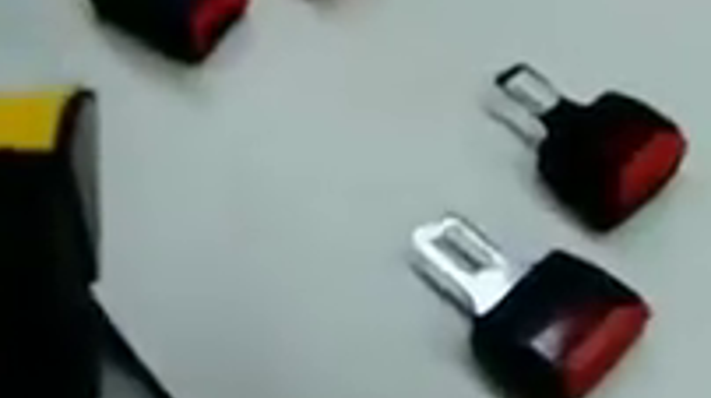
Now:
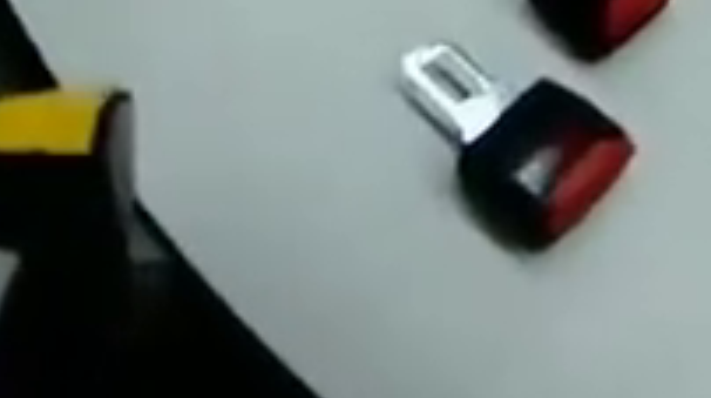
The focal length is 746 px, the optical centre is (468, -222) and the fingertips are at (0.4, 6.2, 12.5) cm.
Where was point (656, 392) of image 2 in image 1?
out of view
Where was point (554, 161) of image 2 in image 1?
[568, 329]
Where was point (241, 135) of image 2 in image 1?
[249, 304]
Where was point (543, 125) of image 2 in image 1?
[557, 294]
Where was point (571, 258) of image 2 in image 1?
out of view
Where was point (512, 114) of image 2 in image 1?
[524, 285]
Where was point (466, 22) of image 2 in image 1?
[475, 197]
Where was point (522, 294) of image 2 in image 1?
out of view
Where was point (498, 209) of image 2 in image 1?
[512, 377]
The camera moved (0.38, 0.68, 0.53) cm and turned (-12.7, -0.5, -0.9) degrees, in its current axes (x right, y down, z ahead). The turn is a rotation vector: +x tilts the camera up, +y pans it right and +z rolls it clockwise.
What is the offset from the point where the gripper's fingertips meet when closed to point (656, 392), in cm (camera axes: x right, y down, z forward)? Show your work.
Match in image 1: out of view, so can't triangulate
Depth ≈ 17.7 cm
Right of the camera ≈ 6.2 cm
Down from the camera ≈ 20.2 cm
Offset = (right, down, depth) - fingertips = (6.2, 20.2, 17.7) - (0.4, 6.2, 12.5) = (5.8, 14.0, 5.2) cm
Between the fingers? no
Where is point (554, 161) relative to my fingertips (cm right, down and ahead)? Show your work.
Match in image 1: (568, 329)
Lens distortion: too large to triangulate
Depth ≈ 22.4 cm
Right of the camera ≈ 2.8 cm
Down from the camera ≈ 12.8 cm
Offset = (right, down, depth) - fingertips = (2.8, 12.8, 22.4) - (0.4, 6.2, 12.5) = (2.4, 6.6, 9.9) cm
Between the fingers? no
